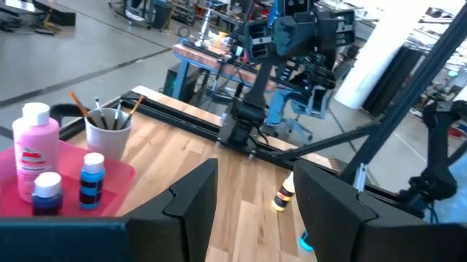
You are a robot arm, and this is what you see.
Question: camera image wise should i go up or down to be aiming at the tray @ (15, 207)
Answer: down

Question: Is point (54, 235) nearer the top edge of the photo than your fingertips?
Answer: no

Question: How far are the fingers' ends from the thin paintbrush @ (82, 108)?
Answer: ~413 millimeters

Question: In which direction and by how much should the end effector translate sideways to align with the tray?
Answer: left 344 millimeters

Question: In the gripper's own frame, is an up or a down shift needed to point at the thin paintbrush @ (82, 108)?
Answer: down

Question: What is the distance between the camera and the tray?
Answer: ~355 millimeters

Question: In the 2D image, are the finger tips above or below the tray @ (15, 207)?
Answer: above

